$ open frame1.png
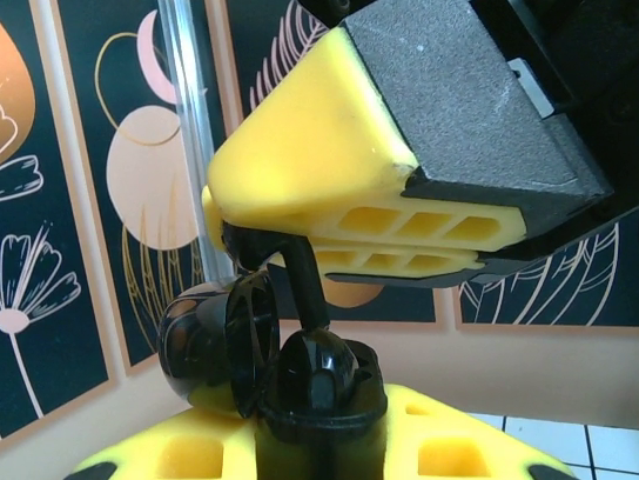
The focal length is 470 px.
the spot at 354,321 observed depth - 82.5cm
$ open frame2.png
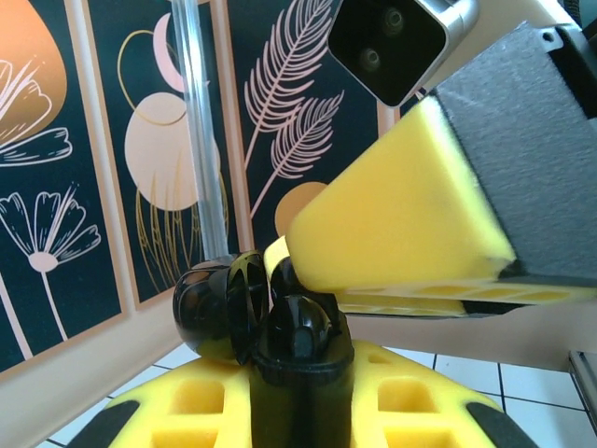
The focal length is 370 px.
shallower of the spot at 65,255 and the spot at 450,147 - The spot at 450,147
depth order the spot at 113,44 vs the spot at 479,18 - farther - The spot at 113,44
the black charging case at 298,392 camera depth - 6.2cm
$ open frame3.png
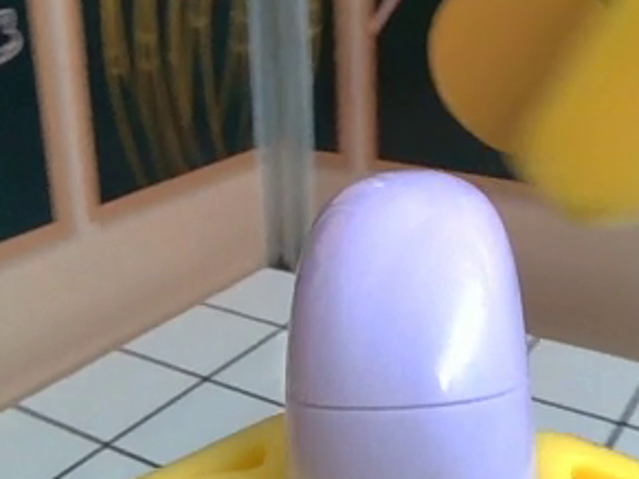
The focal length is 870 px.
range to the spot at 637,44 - 9.6cm
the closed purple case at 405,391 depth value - 6.4cm
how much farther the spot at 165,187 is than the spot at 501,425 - 74.8cm
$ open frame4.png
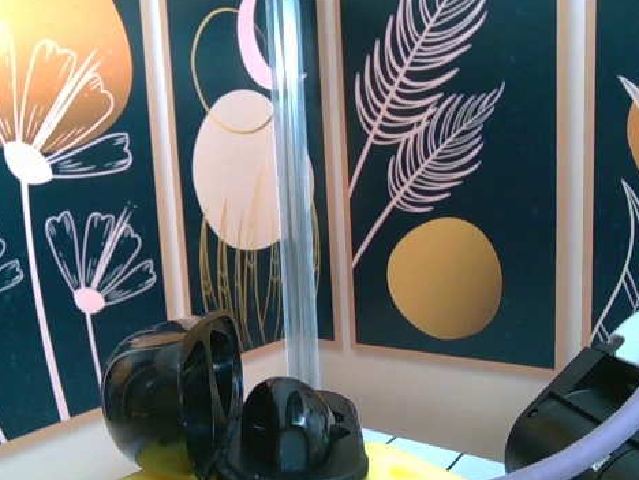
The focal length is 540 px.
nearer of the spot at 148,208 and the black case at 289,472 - The black case at 289,472
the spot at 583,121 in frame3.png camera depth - 10.3cm
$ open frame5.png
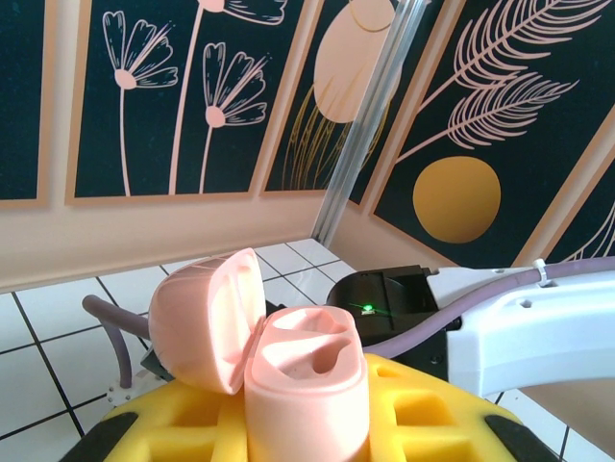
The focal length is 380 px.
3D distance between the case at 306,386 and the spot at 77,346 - 47.7cm
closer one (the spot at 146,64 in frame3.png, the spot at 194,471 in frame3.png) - The spot at 194,471 in frame3.png
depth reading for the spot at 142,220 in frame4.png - 69.8cm
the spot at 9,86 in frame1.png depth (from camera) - 58.4cm
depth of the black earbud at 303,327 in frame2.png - 6.8cm
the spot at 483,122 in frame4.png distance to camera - 75.3cm
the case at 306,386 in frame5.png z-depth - 5.7cm
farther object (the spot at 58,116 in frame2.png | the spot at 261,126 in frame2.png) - The spot at 261,126 in frame2.png
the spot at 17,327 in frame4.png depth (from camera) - 56.0cm
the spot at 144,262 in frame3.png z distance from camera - 81.0cm
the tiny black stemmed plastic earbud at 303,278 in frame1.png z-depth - 9.4cm
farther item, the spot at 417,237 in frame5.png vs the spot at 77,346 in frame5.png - The spot at 417,237 in frame5.png
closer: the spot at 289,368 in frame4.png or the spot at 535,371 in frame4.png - The spot at 535,371 in frame4.png
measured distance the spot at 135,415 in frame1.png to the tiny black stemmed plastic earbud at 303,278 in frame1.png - 74.7cm
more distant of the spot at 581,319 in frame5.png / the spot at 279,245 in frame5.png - The spot at 279,245 in frame5.png
